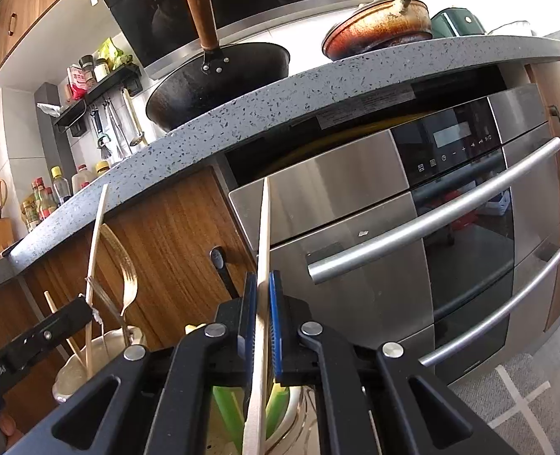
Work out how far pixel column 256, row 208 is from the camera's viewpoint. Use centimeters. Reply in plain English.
It's about 28.2 cm away.
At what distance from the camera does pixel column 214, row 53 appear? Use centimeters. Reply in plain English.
Estimated at 34.8 cm.
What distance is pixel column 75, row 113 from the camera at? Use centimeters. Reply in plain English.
Around 67.4 cm.
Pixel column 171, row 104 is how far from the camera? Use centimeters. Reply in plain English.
Around 42.1 cm.
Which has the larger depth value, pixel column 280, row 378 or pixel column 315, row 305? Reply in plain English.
That's pixel column 315, row 305.
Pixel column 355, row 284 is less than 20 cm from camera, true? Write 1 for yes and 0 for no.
0
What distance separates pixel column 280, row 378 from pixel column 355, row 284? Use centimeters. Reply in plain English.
approx 25.6 cm
